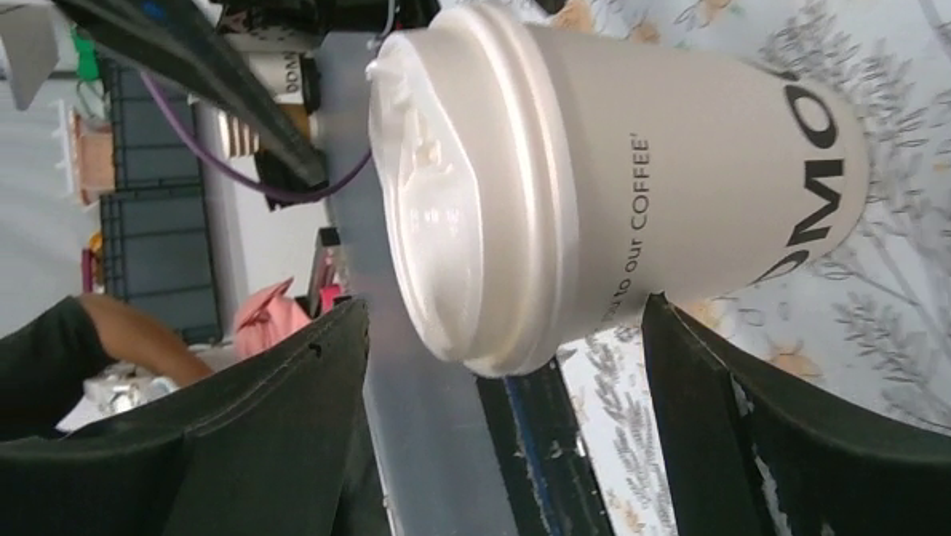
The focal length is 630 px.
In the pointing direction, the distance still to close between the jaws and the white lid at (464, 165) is 6 millimetres.
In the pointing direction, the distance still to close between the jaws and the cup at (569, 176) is 5 millimetres.
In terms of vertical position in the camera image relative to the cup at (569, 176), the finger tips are further down.
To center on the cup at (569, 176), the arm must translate right.
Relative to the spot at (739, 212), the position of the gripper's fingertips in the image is lower.
